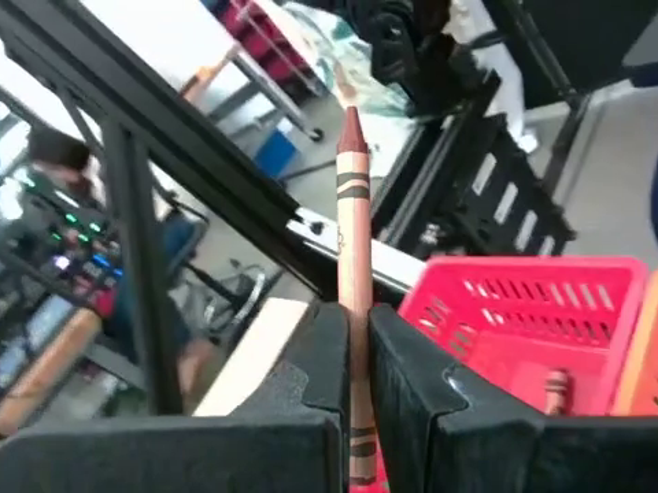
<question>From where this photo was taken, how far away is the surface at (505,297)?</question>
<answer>about 24.8 centimetres</answer>
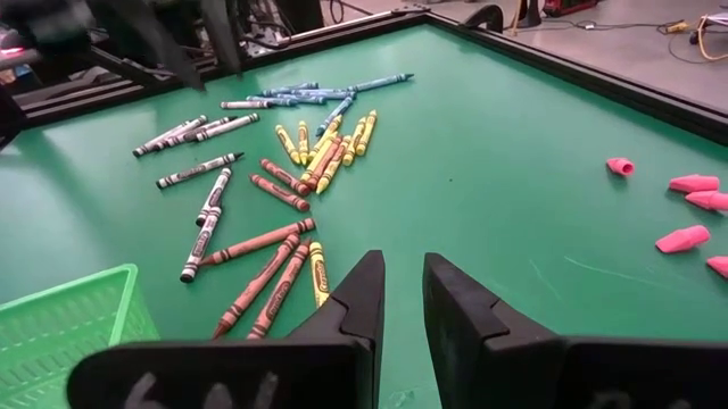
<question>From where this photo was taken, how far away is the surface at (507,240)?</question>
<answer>about 26.8 centimetres</answer>
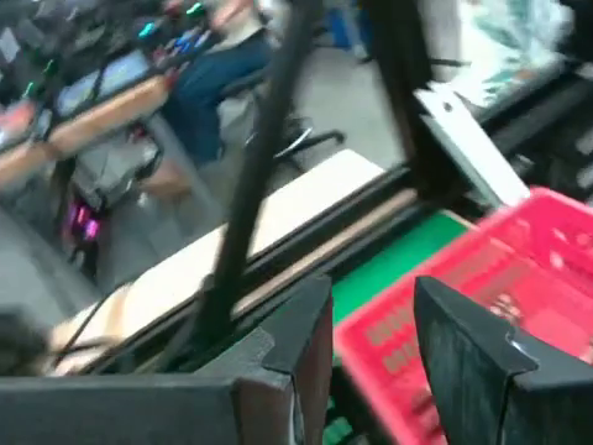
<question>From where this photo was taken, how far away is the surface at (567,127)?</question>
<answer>about 33.2 centimetres</answer>
